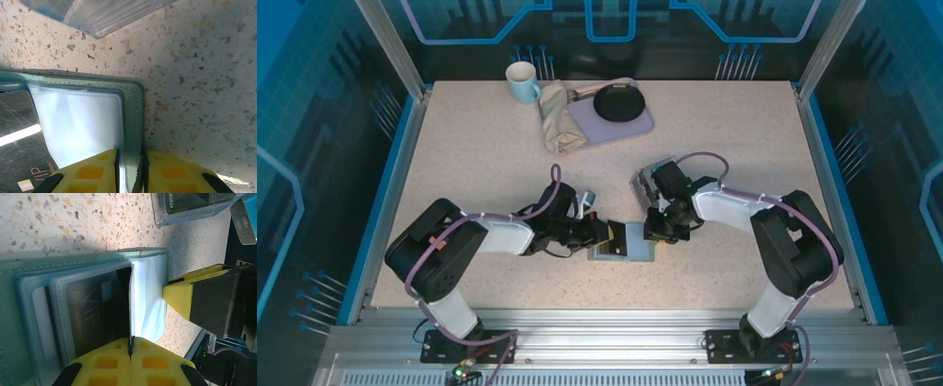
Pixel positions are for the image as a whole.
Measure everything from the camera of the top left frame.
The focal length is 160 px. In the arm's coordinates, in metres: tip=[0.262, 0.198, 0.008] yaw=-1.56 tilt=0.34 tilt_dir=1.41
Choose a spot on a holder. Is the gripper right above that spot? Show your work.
Holder: pixel (100, 12)
Spot straight below the gripper: (131, 156)
Error right in the picture ≈ -0.014 m
Error up in the picture ≈ 0.076 m
Picture right, in the arm's axes = (cos(yaw), sin(yaw)) = (cos(-1.56), sin(-1.56)) = (0.011, -1.000)
Picture up, in the arm's axes = (-sin(yaw), cos(yaw)) = (1.000, 0.011)
Move = error right × picture right + error up × picture up = -0.014 × (0.011, -1.000) + 0.076 × (1.000, 0.011) = (0.076, 0.015) m
Target = tip + move = (0.262, 0.198) + (0.076, 0.015) = (0.338, 0.213) m
Distance to move = √(0.076² + 0.015²) = 0.077 m
Lined up (within 0.02 m)? 0.077 ≥ 0.02, so no
